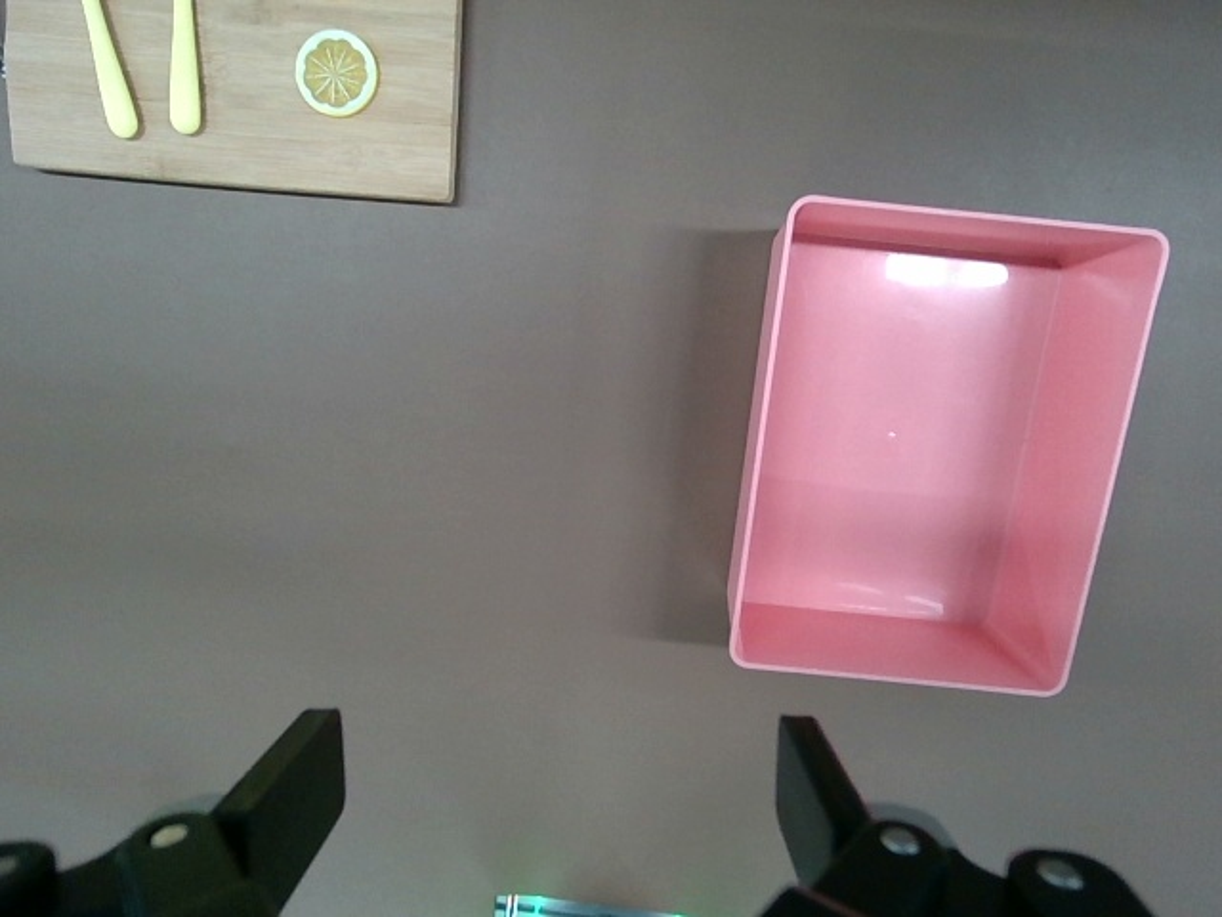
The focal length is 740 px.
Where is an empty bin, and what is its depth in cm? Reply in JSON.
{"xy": [915, 640], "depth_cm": 57.5}
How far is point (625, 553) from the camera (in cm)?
61.2
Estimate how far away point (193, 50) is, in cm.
52.6
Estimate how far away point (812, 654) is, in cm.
53.8
